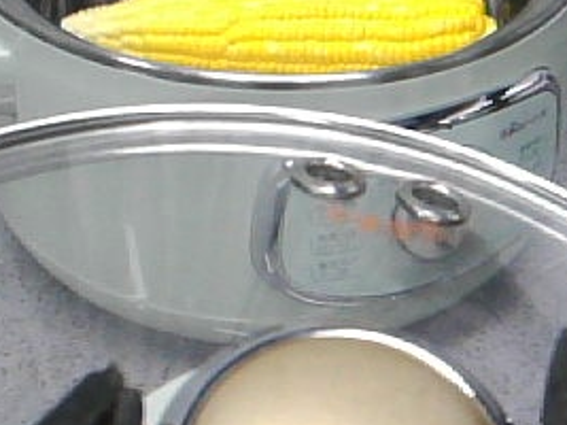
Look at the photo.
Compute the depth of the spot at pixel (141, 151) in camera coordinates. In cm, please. Approximately 21.6 cm.
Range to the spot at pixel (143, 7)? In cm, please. The spot at pixel (143, 7) sits about 43.8 cm away.
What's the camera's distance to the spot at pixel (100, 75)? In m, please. I'd say 0.329 m.
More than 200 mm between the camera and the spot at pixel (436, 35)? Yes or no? Yes.
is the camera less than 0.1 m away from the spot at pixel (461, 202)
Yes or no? No.
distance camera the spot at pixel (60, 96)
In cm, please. 34.4 cm, roughly.
